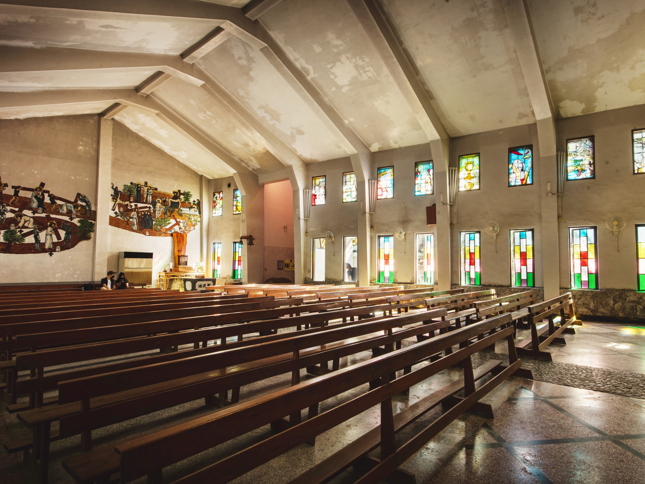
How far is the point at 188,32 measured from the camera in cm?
937

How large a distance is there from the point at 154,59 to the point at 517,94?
952 cm

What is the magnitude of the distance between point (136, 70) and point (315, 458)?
10.9 metres

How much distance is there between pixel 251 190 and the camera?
15.7 m

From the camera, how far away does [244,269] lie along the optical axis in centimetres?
1543

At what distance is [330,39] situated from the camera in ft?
29.9

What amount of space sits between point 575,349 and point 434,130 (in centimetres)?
699

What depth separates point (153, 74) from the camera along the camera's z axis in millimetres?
12009

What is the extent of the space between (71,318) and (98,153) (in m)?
12.3

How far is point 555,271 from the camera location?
8.56m

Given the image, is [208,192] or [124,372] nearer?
[124,372]

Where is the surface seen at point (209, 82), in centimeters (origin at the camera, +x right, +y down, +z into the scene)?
(-343, -494, 1185)

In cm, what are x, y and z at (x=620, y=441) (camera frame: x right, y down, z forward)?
(194, 130, 217)

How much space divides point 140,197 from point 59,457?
1440 centimetres

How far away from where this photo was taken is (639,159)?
796cm

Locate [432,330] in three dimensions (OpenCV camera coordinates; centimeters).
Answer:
(99, 79, 315)

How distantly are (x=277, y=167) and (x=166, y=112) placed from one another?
425 cm

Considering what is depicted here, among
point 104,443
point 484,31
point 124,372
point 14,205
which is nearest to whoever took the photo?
point 124,372

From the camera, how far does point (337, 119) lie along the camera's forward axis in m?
11.2

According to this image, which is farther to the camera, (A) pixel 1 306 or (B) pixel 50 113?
(B) pixel 50 113

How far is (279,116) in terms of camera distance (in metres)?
12.3

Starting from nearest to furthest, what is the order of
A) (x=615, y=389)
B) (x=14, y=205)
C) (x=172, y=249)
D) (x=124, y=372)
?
(x=124, y=372), (x=615, y=389), (x=14, y=205), (x=172, y=249)

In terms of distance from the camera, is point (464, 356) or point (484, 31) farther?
point (484, 31)
